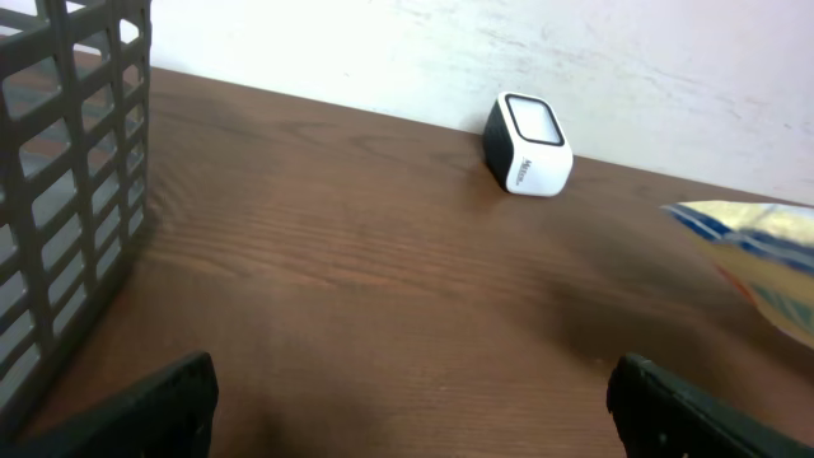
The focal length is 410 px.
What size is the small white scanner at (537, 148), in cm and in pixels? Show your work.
True span ≈ 12.1 cm
Edge pixels: (483, 135), (573, 157)
Span in pixels = √((573 − 483)² + (157 − 135)²) = 93 px
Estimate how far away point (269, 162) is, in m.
0.425
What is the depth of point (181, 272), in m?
0.291
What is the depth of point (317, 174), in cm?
43.0
